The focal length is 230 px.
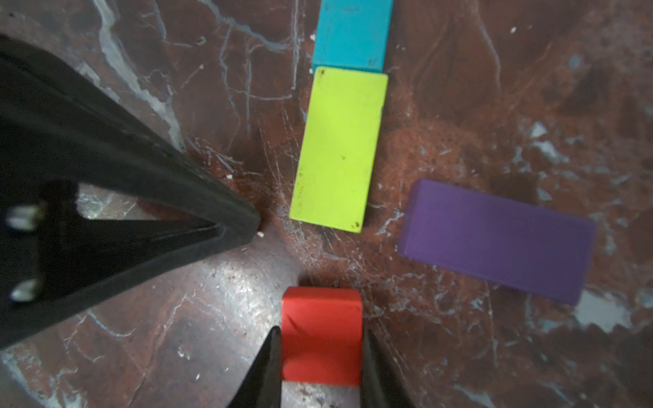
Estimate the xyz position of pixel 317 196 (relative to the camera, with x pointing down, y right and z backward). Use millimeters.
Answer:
(-3, 0, -92)

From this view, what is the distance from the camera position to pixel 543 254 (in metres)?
0.08

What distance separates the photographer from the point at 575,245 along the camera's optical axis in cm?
8.0

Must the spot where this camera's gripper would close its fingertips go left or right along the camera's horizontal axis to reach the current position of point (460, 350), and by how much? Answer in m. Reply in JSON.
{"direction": "right", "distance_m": 0.059}

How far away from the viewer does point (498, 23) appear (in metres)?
0.10

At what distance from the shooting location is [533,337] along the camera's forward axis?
93 millimetres

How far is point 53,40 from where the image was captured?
0.427 ft

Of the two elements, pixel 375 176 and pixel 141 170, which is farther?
pixel 375 176

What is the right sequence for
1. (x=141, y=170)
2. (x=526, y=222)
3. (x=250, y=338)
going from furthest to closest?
1. (x=250, y=338)
2. (x=526, y=222)
3. (x=141, y=170)

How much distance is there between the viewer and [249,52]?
114 mm

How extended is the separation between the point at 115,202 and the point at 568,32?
8.80 inches

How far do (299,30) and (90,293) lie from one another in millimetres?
127

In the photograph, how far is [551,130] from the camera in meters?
0.10

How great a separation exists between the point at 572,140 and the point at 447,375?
4.13 inches

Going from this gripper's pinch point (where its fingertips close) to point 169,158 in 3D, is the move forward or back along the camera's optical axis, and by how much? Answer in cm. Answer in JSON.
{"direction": "back", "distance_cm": 2.3}

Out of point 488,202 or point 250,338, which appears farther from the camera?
point 250,338

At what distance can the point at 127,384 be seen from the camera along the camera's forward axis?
11.5 centimetres

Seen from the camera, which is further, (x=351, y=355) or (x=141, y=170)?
(x=351, y=355)

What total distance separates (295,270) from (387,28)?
10.3 centimetres

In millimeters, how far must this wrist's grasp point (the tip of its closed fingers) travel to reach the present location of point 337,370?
14

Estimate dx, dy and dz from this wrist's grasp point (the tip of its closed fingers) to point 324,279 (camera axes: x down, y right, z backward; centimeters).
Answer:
(-1.9, 0.2, -1.0)

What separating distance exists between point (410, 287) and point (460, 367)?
3.6cm

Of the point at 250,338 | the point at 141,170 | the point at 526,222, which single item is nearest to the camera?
the point at 141,170

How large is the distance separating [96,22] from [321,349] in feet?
0.64

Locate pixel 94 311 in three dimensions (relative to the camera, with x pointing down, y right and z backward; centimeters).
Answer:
(5.2, -11.7, -11.9)

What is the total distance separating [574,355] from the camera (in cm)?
9.1

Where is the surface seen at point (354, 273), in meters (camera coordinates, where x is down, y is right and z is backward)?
(0.029, 0.016, -0.103)
